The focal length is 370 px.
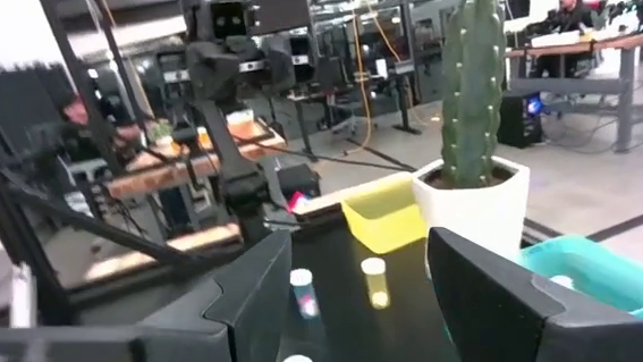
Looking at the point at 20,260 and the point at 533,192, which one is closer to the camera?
the point at 20,260

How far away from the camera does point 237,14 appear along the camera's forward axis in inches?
16.76

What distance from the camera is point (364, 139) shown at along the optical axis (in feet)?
14.651

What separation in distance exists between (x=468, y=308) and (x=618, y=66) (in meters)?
3.630

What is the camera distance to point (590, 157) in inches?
103.67

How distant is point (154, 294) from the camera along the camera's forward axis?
2.039 ft

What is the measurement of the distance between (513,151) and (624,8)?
1.262 m

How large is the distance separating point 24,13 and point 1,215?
223.0 cm

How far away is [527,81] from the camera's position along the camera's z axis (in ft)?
10.658

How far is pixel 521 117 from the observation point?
3.091 metres

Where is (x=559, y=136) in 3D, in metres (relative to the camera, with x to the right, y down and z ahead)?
(2.052, -0.381, 3.104)

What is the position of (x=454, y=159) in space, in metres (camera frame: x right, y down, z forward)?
(0.160, -0.026, 0.441)

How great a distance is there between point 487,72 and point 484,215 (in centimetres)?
15.8

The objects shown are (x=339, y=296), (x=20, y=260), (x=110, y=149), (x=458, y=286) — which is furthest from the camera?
(x=110, y=149)

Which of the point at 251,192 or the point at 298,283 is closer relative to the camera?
the point at 298,283

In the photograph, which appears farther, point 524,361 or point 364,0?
point 364,0

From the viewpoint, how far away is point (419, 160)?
3395mm

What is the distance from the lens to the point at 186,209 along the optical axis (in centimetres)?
234.7

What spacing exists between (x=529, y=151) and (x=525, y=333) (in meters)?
3.406

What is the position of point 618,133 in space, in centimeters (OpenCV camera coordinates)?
(216.7, -34.7, 260.7)

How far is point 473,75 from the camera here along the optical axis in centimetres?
39.4

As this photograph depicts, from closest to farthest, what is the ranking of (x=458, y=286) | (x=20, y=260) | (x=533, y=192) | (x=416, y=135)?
(x=458, y=286), (x=20, y=260), (x=533, y=192), (x=416, y=135)
